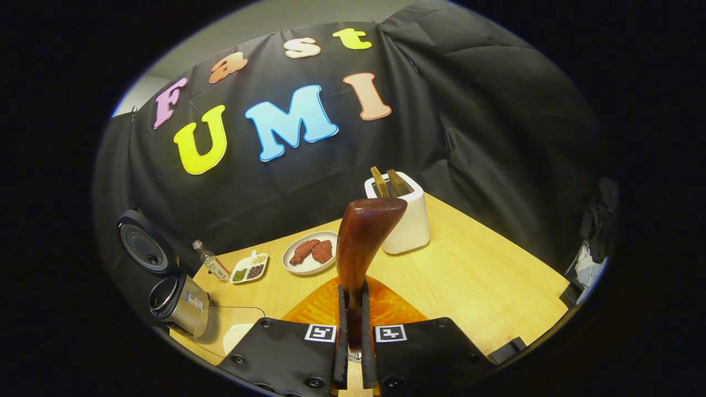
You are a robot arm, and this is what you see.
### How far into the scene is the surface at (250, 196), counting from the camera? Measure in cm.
Close to 71.4 centimeters.

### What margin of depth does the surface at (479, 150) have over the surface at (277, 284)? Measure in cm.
It's 20.3 centimeters farther away.

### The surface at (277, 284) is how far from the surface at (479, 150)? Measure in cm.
Somewhere around 95.9 centimeters.

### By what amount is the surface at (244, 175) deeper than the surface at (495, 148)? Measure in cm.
The surface at (244, 175) sits 14.9 centimeters further back.

